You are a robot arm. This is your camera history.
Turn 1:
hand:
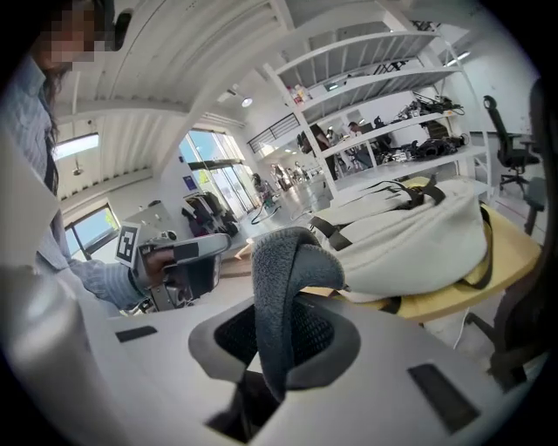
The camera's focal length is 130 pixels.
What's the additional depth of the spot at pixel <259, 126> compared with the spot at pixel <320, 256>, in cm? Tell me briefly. By about 567.7 cm.
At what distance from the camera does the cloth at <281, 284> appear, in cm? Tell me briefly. That's 7.4 cm.
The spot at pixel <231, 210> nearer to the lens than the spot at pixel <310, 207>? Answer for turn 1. No
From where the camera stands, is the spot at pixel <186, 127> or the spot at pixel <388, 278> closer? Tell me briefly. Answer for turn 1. Looks like the spot at pixel <388, 278>.
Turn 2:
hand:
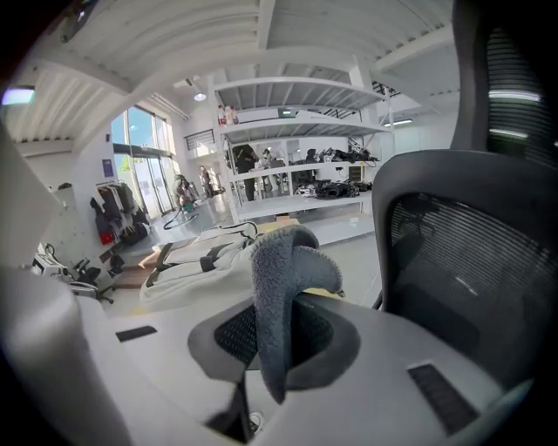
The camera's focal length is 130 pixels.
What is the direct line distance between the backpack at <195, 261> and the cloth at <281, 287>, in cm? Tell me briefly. The distance is about 32.7 cm.
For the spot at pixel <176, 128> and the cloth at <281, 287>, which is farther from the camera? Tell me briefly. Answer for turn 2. The spot at pixel <176, 128>, by depth.
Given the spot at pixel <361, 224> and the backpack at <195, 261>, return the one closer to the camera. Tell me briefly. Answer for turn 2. That would be the backpack at <195, 261>.
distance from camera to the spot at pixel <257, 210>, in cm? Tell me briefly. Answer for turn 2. 130.2 cm.
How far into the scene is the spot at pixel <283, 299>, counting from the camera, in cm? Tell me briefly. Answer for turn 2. 7.4 cm.
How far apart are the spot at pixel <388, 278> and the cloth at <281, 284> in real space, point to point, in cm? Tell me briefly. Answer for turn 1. Approximately 16.9 cm.
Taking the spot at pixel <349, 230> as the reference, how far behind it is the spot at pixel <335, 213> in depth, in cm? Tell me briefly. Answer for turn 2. Estimated 53.3 cm.
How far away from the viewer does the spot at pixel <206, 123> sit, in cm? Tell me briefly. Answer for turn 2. Maybe 489.7 cm.
